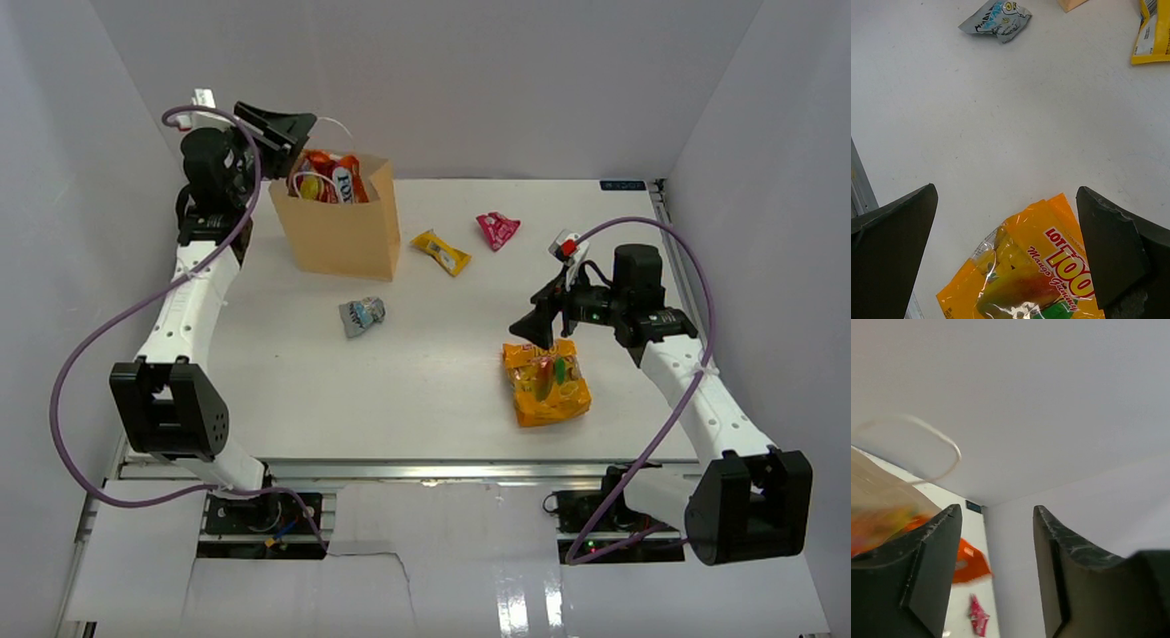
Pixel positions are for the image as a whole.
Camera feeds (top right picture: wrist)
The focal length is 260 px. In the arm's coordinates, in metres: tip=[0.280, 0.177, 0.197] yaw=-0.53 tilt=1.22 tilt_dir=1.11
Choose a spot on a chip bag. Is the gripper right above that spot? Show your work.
Chip bag: pixel (1037, 279)
Spot straight below the gripper: (1034, 217)
Offset right in the image ≈ 0.001 m
Offset up in the image ≈ -0.057 m
Image right, in the arm's axes = (cos(yaw), sin(yaw)) = (cos(-0.53), sin(-0.53)) = (0.863, -0.506)
Image up, in the arm's axes = (-sin(yaw), cos(yaw)) = (0.506, 0.863)
Move = offset right × image right + offset up × image up = 0.001 × (0.863, -0.506) + (-0.057) × (0.506, 0.863) = (-0.028, -0.050) m
Goal = tip + move = (0.280, 0.177) + (-0.028, -0.050) = (0.252, 0.127) m
Distance to move = √((-0.028)² + (-0.050)²) = 0.057 m
Lined up (within 0.02 m)? 0.057 ≥ 0.02, so no
